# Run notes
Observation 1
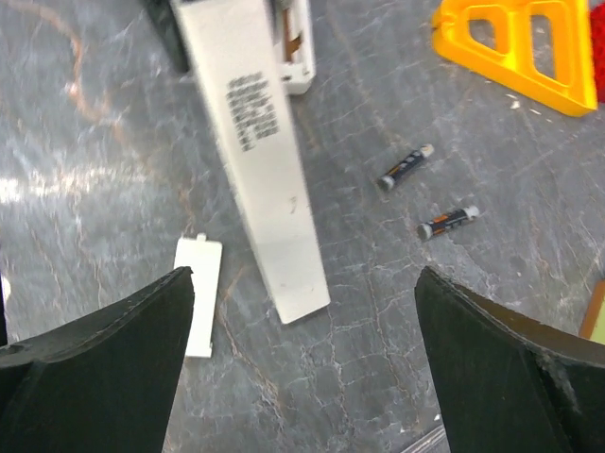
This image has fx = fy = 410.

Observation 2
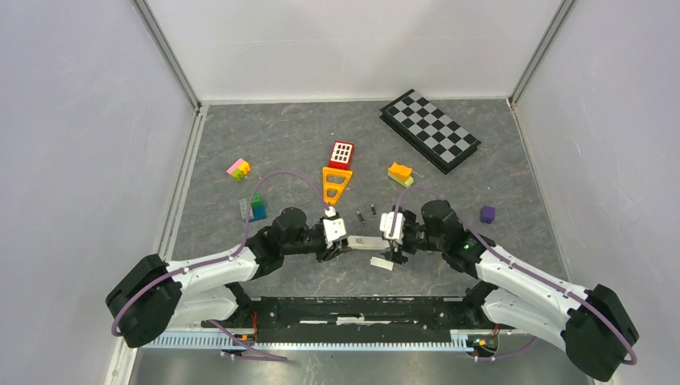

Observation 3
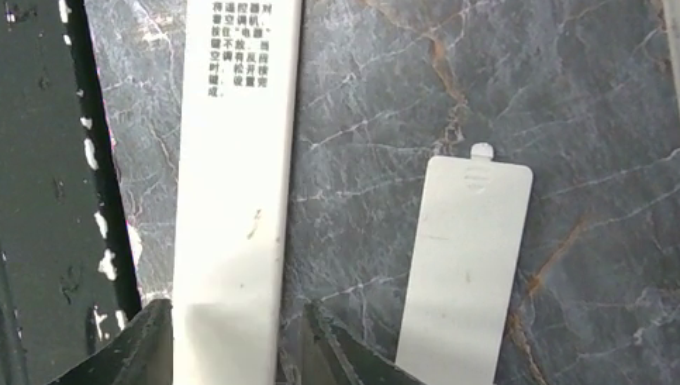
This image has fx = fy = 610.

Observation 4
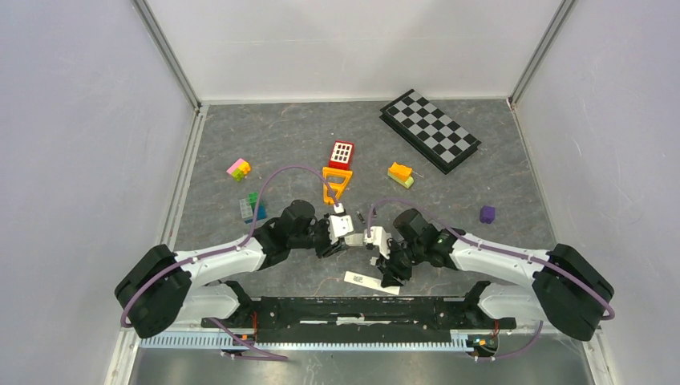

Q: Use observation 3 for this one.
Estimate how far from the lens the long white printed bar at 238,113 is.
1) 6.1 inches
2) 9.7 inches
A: 1
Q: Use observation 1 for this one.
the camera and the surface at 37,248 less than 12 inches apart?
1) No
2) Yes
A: 2
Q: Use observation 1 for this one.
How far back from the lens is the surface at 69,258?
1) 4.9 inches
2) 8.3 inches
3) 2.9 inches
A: 2
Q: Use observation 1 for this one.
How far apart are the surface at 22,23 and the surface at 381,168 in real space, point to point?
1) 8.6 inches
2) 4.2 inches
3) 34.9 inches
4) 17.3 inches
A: 1
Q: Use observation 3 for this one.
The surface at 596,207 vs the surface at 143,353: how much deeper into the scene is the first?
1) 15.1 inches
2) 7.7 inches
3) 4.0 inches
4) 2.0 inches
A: 4
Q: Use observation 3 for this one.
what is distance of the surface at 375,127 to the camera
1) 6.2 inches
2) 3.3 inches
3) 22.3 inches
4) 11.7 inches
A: 1
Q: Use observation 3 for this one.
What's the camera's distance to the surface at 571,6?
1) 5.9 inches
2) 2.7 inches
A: 1
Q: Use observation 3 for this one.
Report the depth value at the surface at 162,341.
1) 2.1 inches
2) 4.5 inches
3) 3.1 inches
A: 2
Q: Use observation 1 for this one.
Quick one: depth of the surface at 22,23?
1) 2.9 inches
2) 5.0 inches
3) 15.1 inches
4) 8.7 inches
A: 4
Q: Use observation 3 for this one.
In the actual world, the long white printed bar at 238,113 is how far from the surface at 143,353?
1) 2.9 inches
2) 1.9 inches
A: 1
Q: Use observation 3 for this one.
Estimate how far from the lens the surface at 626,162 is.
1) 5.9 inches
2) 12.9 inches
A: 1
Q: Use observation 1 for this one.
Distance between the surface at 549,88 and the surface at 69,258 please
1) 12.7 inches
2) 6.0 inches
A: 1
